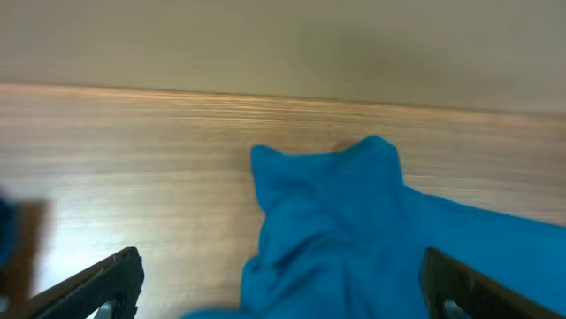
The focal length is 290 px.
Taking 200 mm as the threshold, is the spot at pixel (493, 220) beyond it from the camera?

Yep.

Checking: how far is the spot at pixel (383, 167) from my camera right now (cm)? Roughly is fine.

~31 cm.

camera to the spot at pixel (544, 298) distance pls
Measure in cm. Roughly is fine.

~30 cm.

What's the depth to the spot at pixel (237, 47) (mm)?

~274 mm.

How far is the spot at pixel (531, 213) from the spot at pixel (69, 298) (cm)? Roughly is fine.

~44 cm.

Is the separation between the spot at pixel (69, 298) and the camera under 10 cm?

Yep.

